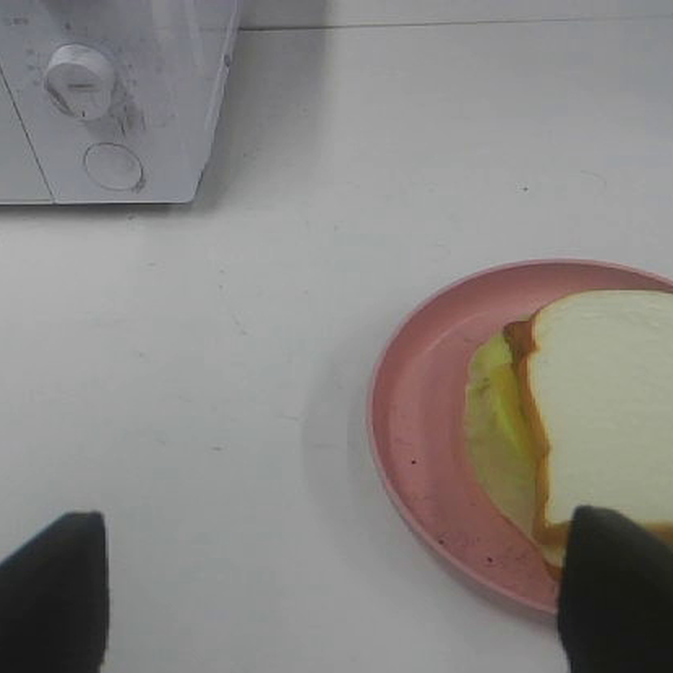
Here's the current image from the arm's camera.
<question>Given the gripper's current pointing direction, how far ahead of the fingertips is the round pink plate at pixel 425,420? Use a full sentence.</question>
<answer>The axial distance from the jaws to the round pink plate at pixel 425,420 is 27.8 cm.</answer>
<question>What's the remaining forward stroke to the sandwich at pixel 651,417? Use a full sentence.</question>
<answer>The gripper's remaining advance to be level with the sandwich at pixel 651,417 is 22.0 cm.</answer>
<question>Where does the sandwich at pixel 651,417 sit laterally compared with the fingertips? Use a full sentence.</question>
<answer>Centering the tool tip on the sandwich at pixel 651,417 calls for a sideways translation of 14.4 cm right.</answer>
